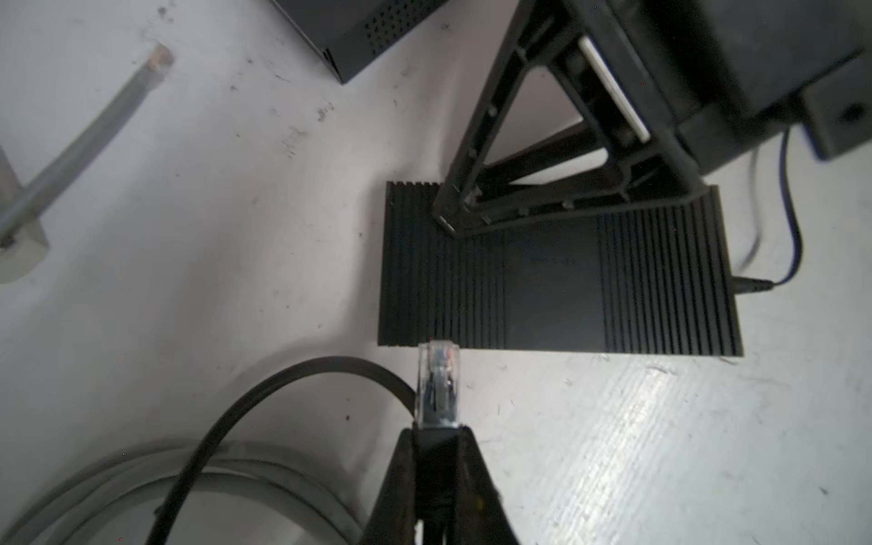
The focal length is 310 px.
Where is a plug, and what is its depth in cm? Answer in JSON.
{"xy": [439, 378], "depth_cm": 8.8}
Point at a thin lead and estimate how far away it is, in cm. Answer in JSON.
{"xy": [755, 282], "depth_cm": 14.2}
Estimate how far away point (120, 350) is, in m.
0.151
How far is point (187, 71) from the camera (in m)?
0.179
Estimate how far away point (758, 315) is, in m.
0.143
